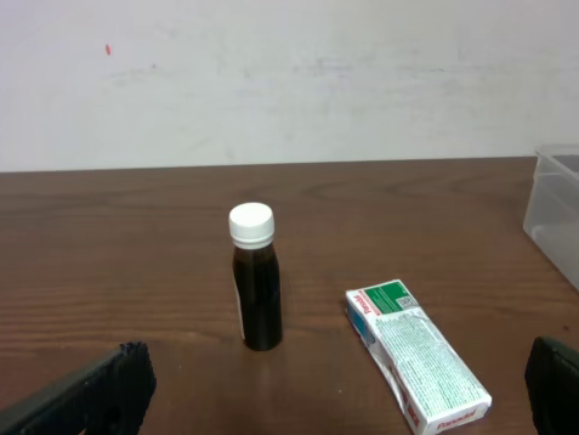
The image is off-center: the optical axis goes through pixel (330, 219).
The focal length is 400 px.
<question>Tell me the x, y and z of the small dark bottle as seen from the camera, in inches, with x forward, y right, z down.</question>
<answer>(10.2, -2.1, 0.0)</answer>
